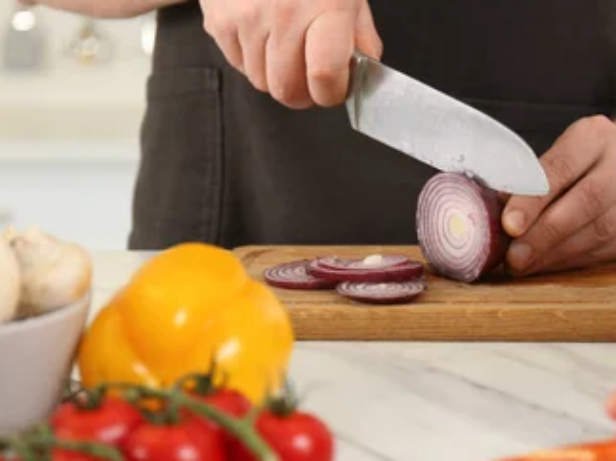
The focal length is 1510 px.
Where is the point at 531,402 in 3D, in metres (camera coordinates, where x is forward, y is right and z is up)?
(1.04, 0.15, -0.12)

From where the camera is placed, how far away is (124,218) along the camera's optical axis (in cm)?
288

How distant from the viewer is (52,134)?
307cm

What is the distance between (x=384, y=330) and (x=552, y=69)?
58cm

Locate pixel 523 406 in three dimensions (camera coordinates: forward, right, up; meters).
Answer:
(1.03, 0.15, -0.12)

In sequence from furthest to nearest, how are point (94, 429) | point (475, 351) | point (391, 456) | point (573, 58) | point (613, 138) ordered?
1. point (573, 58)
2. point (613, 138)
3. point (475, 351)
4. point (391, 456)
5. point (94, 429)

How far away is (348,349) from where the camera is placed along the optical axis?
4.07ft

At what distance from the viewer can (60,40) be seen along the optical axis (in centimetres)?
357

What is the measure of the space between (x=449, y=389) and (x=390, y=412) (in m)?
0.08

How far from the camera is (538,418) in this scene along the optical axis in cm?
100

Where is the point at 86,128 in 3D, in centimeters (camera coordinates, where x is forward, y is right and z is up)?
(321, -47, 22)

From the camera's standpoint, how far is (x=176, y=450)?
77 cm

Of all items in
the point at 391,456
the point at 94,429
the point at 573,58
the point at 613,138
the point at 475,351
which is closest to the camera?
the point at 94,429

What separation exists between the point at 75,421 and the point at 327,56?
22.8 inches

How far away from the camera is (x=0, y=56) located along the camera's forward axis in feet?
11.8

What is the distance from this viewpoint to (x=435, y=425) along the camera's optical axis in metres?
0.99

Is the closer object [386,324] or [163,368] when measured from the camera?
[163,368]

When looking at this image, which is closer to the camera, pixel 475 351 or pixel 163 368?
pixel 163 368

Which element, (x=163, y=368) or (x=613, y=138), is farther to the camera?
(x=613, y=138)

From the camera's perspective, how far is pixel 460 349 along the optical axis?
1226mm

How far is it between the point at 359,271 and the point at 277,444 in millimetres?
575

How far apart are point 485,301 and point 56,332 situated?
503 mm

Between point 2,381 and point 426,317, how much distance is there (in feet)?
1.56
